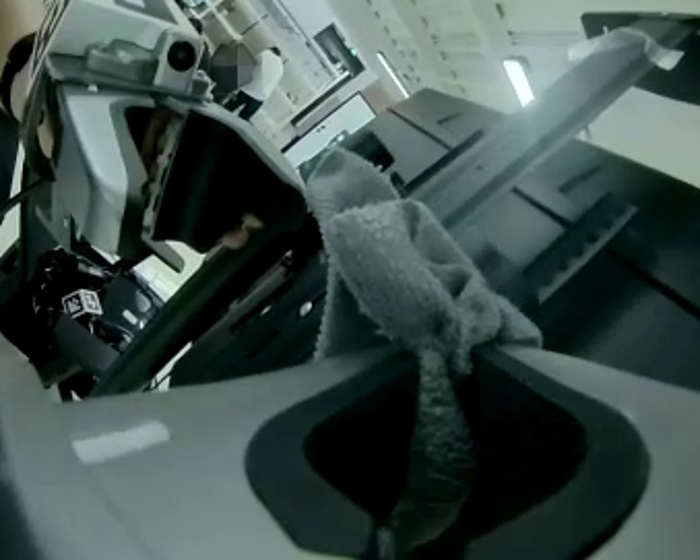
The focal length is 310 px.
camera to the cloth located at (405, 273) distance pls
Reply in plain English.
The cloth located at (405, 273) sits about 10.0 cm away.
